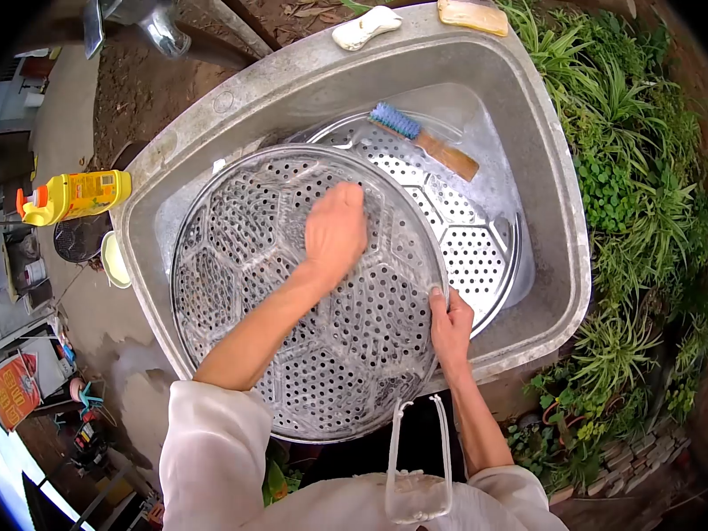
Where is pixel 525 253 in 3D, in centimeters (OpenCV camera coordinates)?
(31.3, -2.6, 43.0)

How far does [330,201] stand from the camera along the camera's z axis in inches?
13.89

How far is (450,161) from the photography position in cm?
42.5

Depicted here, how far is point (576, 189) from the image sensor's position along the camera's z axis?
0.277m

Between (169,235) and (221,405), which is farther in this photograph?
(169,235)

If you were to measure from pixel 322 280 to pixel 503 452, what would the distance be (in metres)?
0.346

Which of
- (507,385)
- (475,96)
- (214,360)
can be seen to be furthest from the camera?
(507,385)

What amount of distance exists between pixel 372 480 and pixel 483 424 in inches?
6.58

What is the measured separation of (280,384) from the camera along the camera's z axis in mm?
432

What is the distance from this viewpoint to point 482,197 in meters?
0.432

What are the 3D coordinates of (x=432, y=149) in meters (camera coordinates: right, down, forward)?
(0.133, -0.199, 0.425)

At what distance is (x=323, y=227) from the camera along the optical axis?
347 millimetres

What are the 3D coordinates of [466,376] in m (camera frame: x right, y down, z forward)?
(0.153, 0.149, 0.327)

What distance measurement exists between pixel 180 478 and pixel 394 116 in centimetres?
56.4

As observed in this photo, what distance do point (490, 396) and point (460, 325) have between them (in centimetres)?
120.0

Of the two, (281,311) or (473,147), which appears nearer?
(281,311)

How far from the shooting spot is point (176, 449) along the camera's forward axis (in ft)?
0.536

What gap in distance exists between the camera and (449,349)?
1.097ft

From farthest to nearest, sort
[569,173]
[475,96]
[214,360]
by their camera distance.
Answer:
[475,96], [569,173], [214,360]

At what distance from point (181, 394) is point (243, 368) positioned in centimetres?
7.6

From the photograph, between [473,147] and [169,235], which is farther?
[169,235]

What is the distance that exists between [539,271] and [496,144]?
245mm

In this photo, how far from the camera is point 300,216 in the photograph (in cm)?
37.3
